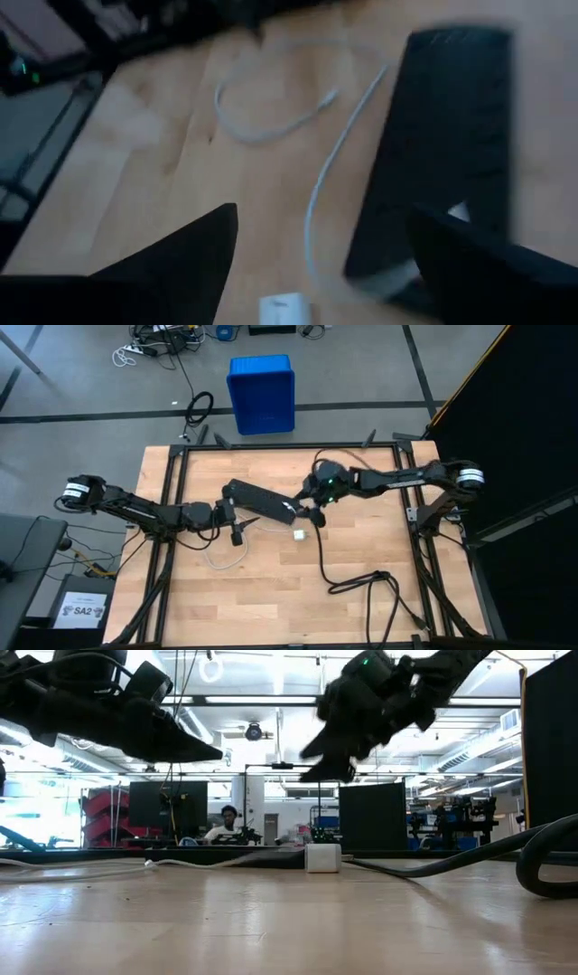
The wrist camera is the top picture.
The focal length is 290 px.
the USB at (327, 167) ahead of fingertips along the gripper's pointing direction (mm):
163
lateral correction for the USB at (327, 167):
right
